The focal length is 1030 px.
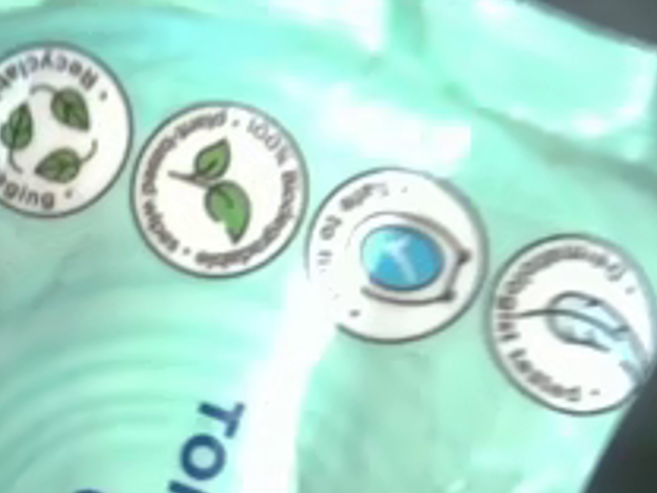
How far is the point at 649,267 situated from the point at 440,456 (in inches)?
0.91

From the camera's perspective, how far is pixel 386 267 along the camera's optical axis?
86mm

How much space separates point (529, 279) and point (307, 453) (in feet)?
0.074

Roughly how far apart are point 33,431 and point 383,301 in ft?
0.097

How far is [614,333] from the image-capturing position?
0.089 meters

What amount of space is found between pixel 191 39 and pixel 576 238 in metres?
0.035

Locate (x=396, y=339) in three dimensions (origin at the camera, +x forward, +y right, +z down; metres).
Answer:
(0.085, 0.005, 0.008)

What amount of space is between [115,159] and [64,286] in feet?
0.036

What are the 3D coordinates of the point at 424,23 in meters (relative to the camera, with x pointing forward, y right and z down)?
(0.094, 0.007, -0.019)

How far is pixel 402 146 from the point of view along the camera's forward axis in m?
0.088

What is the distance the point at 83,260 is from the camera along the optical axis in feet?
0.266

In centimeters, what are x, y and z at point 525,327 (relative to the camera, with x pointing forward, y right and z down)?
(8.8, 1.5, 0.7)

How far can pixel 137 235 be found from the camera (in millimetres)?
82

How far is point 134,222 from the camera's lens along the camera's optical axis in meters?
0.082

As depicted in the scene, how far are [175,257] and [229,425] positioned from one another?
14mm

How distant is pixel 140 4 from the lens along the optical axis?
0.089m

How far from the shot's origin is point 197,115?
84 mm

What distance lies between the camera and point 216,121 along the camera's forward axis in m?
0.085
